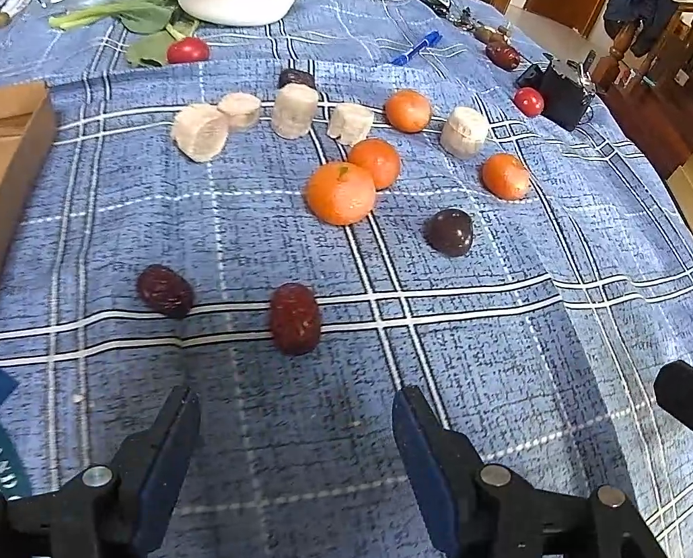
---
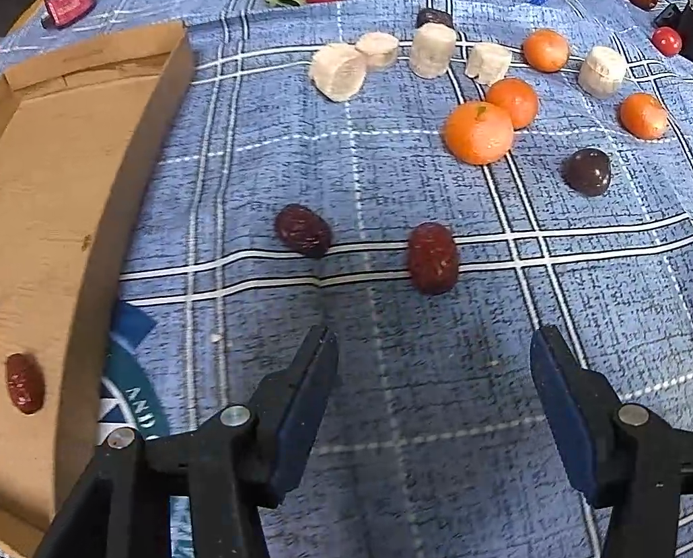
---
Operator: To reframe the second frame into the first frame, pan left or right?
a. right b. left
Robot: a
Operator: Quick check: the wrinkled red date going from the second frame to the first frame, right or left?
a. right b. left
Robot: b
